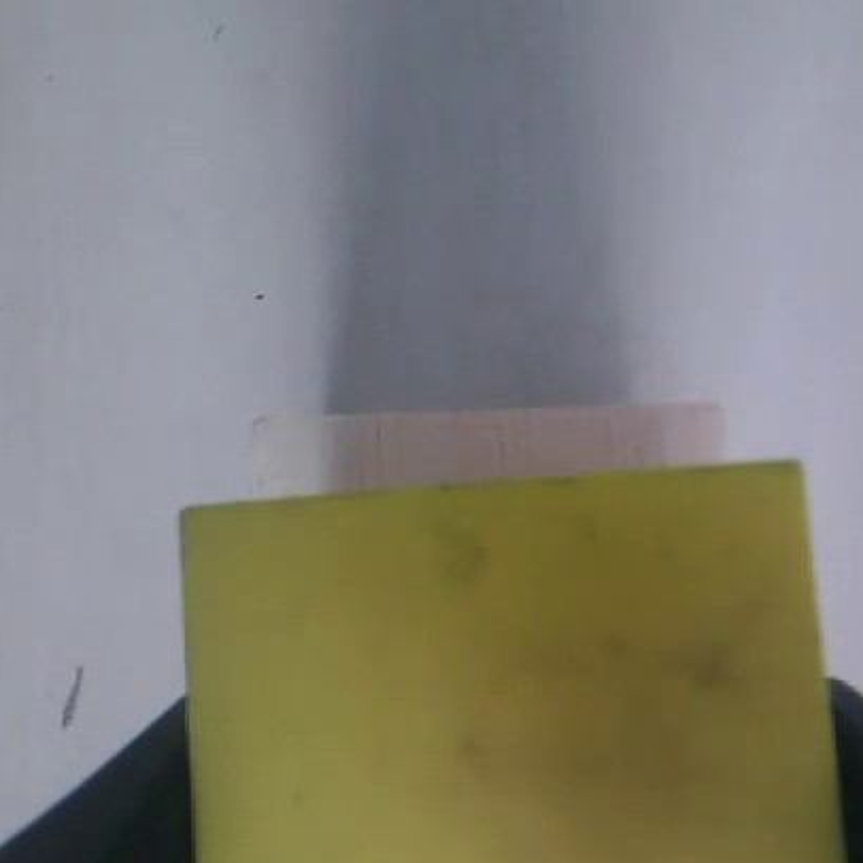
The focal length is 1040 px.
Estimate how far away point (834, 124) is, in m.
0.263
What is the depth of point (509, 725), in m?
0.097
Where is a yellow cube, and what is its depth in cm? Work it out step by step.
Position in the image: (509, 745)
Endpoints: (192, 773), (833, 739)
Apparent span = sqrt((833 - 192)^2 + (773 - 739)^2) = 642 px
Physical span: about 6.1 cm
Depth = focal length * physical span / apparent span = 1040 * 6.1 / 642 = 9.9 cm
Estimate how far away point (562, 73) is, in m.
0.263
